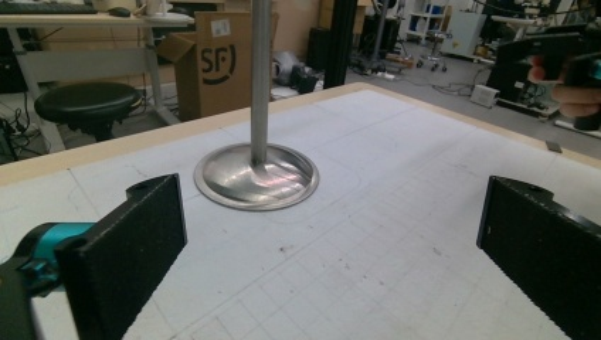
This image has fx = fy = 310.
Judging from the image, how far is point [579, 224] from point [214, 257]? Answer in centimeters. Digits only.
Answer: 24.8
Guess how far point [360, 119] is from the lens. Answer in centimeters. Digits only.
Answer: 58.0
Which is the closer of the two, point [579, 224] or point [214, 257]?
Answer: point [579, 224]
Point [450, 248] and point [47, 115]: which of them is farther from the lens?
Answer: point [47, 115]
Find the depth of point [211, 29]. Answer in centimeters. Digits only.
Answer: 156.0
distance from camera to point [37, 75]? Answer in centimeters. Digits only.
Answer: 158.2
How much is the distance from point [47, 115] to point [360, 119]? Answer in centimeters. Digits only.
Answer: 99.9
